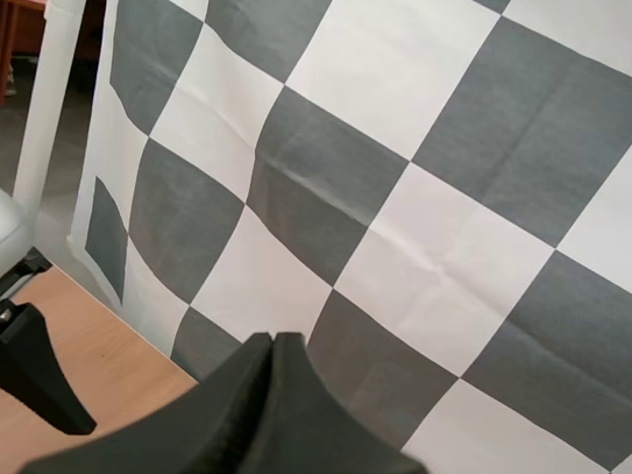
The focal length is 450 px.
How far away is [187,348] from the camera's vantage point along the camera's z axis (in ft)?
1.97

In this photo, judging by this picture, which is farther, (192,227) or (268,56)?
(192,227)

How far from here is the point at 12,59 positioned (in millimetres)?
2533

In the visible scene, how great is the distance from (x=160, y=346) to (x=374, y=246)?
344 mm

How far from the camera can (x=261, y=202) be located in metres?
0.52

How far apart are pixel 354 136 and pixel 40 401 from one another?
33.9 centimetres

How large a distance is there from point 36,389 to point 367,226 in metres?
0.31

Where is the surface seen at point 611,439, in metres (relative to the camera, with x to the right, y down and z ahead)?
(0.267, 0.183, 0.400)

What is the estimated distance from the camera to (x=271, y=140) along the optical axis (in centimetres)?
49.4

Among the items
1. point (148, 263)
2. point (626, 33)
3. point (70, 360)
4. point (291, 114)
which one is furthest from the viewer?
point (148, 263)

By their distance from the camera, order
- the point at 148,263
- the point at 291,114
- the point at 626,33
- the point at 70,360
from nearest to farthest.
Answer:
the point at 626,33 → the point at 291,114 → the point at 70,360 → the point at 148,263

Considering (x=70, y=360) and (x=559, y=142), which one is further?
(x=70, y=360)

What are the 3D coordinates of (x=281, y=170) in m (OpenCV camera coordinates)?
(-0.038, -0.073, 0.496)

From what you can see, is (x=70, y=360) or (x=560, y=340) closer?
(x=560, y=340)

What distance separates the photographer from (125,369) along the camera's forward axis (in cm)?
56.1

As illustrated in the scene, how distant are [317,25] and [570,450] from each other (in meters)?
0.48

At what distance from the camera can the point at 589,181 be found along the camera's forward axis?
38.0 centimetres

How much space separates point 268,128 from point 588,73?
12.19 inches

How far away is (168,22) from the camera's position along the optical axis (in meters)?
0.54

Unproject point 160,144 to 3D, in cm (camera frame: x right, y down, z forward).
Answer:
(-19.7, -11.7, 57.2)

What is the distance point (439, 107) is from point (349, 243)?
16.1 centimetres

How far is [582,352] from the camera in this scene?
38.9 cm

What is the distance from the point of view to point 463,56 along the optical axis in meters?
0.41
